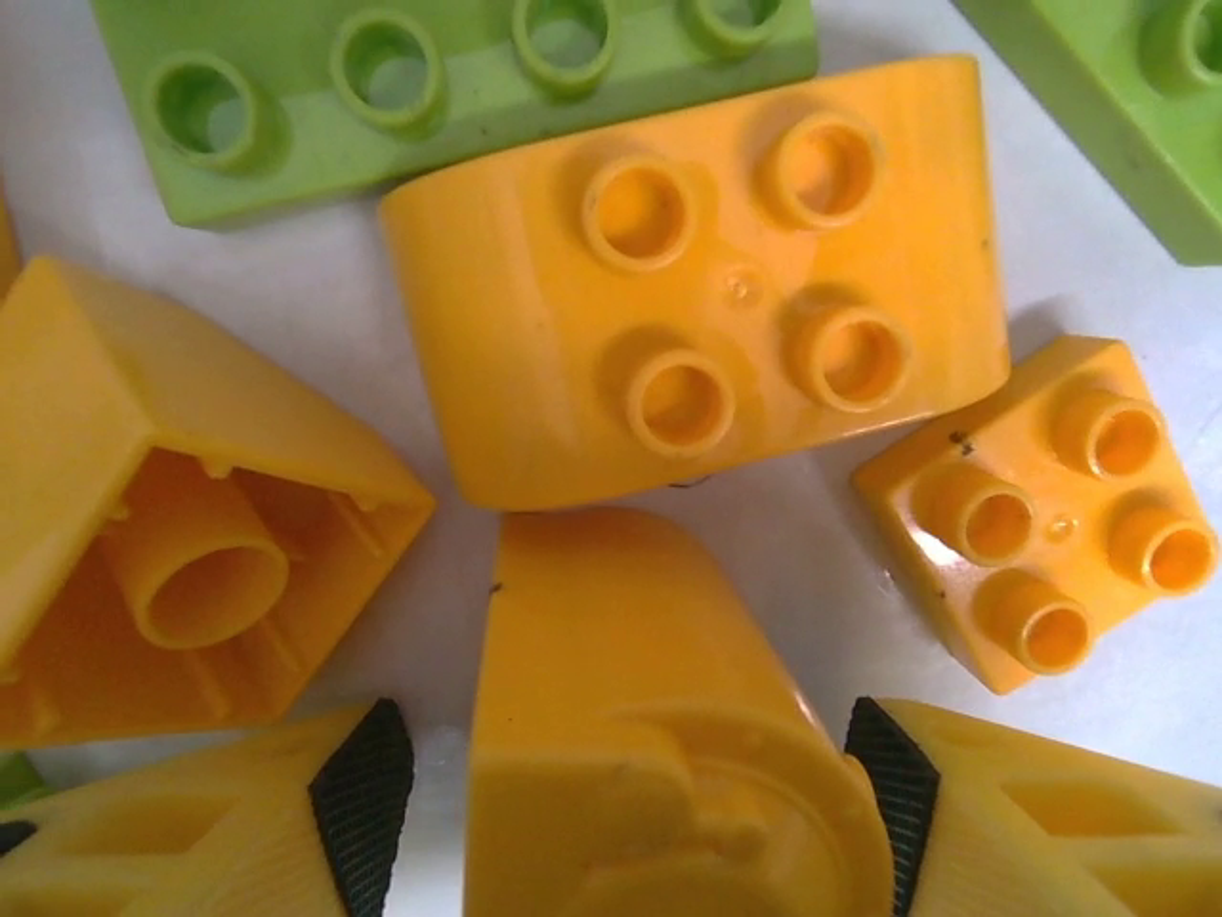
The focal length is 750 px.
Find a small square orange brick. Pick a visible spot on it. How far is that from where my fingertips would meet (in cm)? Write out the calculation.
Where the fingertips would meet: at (624, 737), depth ~ 9.4 cm
Small square orange brick: at (1041, 516), depth ~ 8.4 cm
Ahead = object depth - fingertip depth = 8.4 - 9.4 = -1.0 cm
Right of the fingertips ~ 4.7 cm
Down from the fingertips ~ -2.8 cm
Straight-line distance = sqrt(ahead**2 + right**2 + down**2) = sqrt((-1.0)**2 + 4.7**2 + (-2.8)**2) = 5.6 cm
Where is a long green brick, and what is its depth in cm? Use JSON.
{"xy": [459, 77], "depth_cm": 6.8}
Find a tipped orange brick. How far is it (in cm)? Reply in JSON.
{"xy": [182, 554], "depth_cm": 6.2}
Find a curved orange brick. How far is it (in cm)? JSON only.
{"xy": [697, 287], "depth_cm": 6.6}
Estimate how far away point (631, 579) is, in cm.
7.0
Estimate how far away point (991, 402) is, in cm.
8.5
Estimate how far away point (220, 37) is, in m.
0.066
